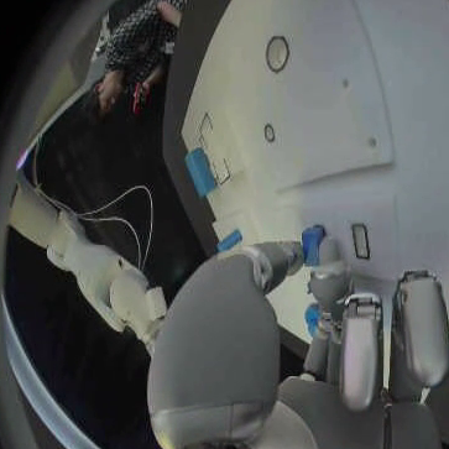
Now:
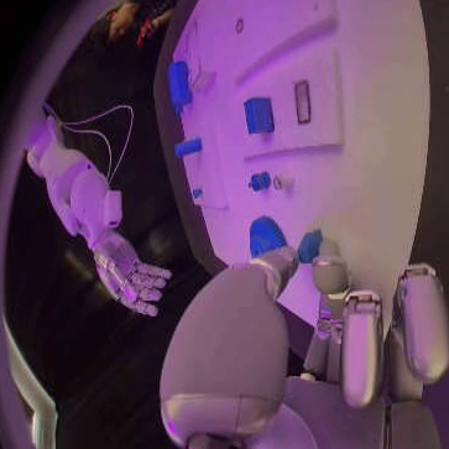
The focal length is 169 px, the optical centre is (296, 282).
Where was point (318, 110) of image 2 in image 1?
[377, 251]
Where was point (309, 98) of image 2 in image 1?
[368, 239]
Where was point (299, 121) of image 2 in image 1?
[358, 256]
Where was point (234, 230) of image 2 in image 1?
[284, 304]
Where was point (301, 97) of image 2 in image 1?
[358, 236]
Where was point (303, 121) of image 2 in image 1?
[362, 257]
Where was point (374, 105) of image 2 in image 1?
[427, 254]
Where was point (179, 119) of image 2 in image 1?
[204, 198]
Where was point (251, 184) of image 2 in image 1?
[310, 292]
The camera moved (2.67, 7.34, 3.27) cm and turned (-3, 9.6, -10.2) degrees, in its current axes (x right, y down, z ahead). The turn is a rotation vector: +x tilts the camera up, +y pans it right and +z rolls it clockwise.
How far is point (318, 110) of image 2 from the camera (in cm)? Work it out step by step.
In image 1: (377, 251)
Lens distortion: too large to triangulate
Depth ~ 8.6 cm
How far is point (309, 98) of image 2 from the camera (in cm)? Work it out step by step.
In image 1: (368, 239)
Lens distortion: too large to triangulate
Depth ~ 8.4 cm
